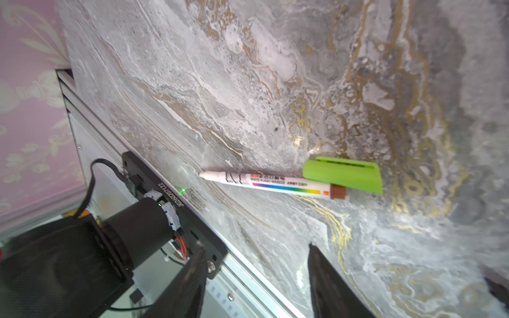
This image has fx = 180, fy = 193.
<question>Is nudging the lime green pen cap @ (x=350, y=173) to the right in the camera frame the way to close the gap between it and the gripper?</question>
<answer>No.</answer>
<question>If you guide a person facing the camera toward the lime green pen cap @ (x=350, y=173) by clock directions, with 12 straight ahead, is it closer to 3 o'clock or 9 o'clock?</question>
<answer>9 o'clock.</answer>
